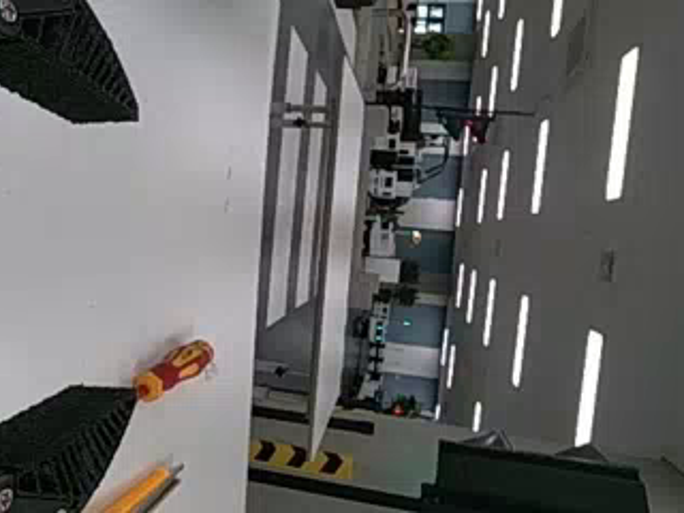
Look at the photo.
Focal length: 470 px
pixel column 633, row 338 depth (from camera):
360.0 centimetres.
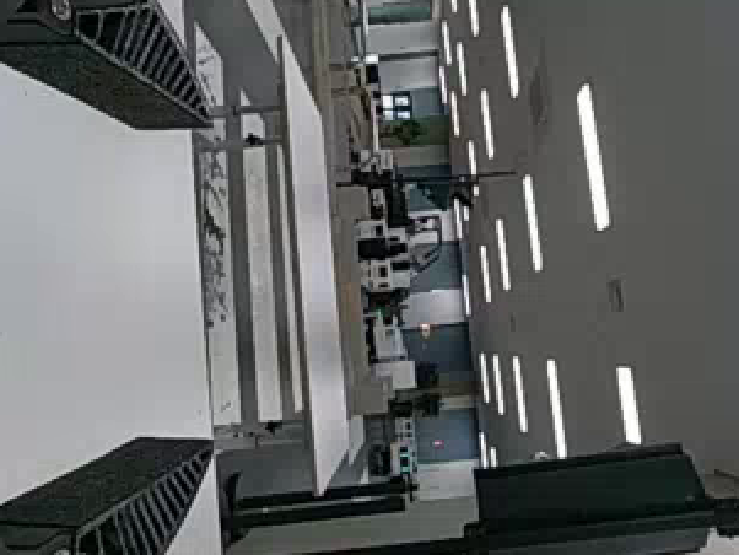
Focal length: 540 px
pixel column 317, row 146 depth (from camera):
184.2 centimetres.
